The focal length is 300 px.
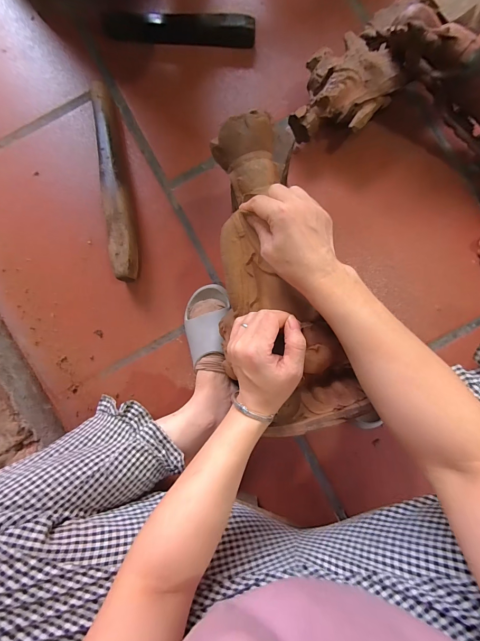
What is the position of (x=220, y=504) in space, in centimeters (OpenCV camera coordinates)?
(-2.1, 19.2, 30.9)

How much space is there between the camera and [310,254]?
29.9 centimetres

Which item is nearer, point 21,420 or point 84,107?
point 21,420

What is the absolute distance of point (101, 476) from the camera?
364 millimetres

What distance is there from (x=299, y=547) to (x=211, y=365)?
0.26 meters

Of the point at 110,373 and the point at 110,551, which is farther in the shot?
the point at 110,373

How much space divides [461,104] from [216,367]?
0.58m

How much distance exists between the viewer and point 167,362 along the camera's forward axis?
0.56 metres

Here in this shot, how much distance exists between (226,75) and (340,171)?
306 mm

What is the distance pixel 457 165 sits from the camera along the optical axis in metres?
0.58

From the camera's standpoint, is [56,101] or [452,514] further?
[56,101]

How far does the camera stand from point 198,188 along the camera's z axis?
585 mm

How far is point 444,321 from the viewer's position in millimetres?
558

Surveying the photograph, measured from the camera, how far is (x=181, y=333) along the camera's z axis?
56.6 cm

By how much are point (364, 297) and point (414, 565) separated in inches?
11.11

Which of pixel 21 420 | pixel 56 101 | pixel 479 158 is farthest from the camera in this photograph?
pixel 56 101

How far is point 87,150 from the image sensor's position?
60.3 centimetres

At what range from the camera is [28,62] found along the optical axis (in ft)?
2.03

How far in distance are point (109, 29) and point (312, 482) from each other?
992 millimetres

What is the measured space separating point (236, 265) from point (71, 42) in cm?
68.0

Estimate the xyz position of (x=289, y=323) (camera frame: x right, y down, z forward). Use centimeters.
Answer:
(5.1, 0.3, 31.3)

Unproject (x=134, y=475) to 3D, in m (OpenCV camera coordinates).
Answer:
(-0.140, 0.204, 0.388)

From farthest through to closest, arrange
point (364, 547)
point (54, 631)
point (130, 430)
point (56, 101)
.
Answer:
1. point (56, 101)
2. point (130, 430)
3. point (364, 547)
4. point (54, 631)
